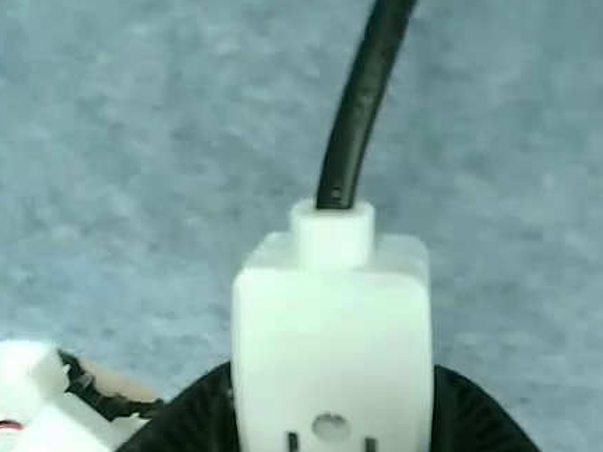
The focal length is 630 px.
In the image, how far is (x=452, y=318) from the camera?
0.148m

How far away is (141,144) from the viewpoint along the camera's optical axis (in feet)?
0.504

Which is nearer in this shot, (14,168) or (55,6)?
(55,6)

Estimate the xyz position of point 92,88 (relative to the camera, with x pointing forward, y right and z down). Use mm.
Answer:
(149, -47, -31)

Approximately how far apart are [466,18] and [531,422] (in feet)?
0.341

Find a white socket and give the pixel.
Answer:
(332,334)

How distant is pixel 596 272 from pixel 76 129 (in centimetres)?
12.4

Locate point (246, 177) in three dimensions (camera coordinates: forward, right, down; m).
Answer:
(0.147, -0.013, -0.011)

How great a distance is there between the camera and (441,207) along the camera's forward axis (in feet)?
0.431

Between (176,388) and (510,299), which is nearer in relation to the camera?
(510,299)

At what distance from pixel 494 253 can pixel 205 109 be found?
7.0 centimetres

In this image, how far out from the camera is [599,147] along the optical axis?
11.2 cm

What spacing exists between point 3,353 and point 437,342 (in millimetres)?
153

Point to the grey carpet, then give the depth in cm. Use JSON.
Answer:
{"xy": [599, 138], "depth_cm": 11.1}

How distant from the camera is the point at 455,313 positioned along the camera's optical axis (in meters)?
0.147

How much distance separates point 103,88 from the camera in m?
0.148

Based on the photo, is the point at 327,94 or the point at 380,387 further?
the point at 327,94

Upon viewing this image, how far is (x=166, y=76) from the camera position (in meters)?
0.139

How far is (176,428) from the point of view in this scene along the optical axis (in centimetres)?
10.2
